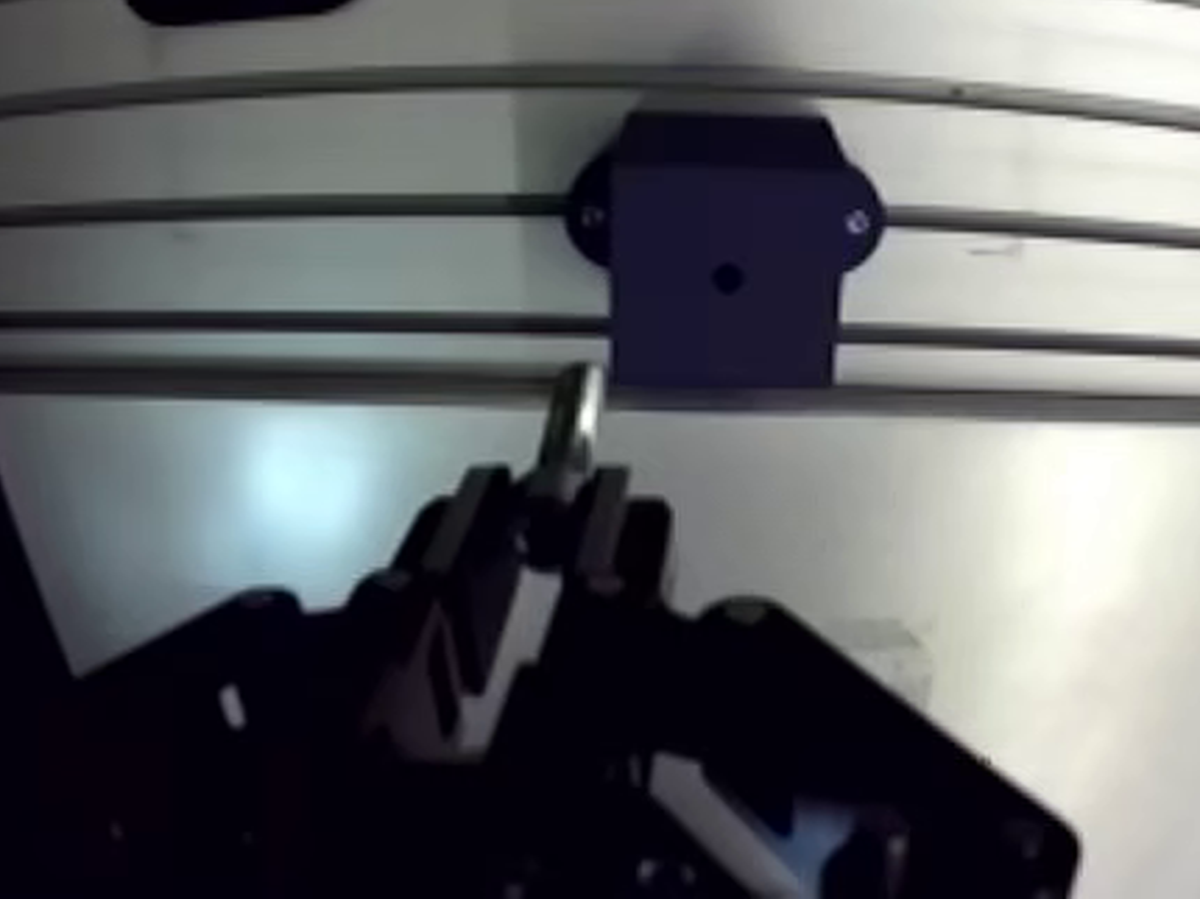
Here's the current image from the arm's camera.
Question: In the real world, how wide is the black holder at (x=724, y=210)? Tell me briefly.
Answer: The black holder at (x=724, y=210) is roughly 10.9 cm across.

